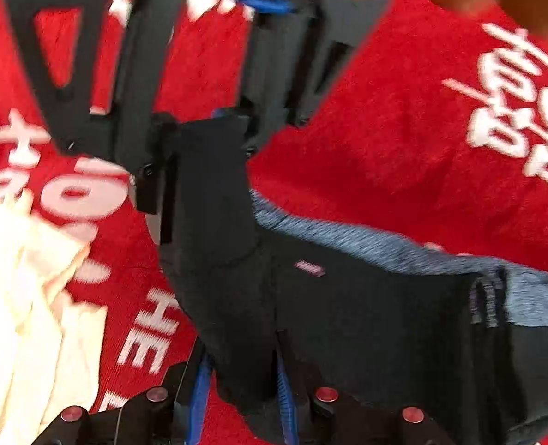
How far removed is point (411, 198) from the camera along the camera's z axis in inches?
10.90

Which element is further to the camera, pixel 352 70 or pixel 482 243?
pixel 482 243

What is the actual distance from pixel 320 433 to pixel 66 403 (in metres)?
0.206

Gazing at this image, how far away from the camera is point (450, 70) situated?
18.4 cm

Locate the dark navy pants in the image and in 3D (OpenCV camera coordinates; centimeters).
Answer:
[378, 321], at (8.7, 7.7, 21.3)

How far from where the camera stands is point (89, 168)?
1.066 feet

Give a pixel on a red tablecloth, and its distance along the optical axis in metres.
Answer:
[401,146], 0.241 metres

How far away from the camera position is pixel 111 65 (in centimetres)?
23.9

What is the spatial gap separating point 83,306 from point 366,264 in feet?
0.837

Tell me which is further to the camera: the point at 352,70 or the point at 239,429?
the point at 352,70

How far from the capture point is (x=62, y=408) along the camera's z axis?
0.457 feet

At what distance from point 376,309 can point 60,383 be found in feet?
0.878

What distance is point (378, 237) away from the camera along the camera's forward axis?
255 mm

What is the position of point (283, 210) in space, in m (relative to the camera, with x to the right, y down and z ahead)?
(0.009, -0.013, 0.292)

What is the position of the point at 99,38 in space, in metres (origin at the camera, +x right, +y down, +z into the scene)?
(-0.038, -0.045, 0.047)

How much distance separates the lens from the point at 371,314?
0.709ft

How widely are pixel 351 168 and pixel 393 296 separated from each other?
0.127m

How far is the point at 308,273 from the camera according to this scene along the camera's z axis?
23.4 cm

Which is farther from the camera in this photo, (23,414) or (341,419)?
(23,414)
